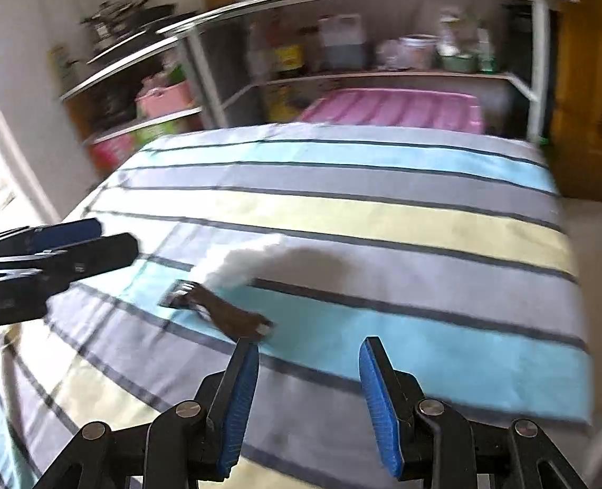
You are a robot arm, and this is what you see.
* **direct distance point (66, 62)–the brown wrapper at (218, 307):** 58.6 inches
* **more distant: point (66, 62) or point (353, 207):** point (66, 62)
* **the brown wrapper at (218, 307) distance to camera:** 7.4 inches
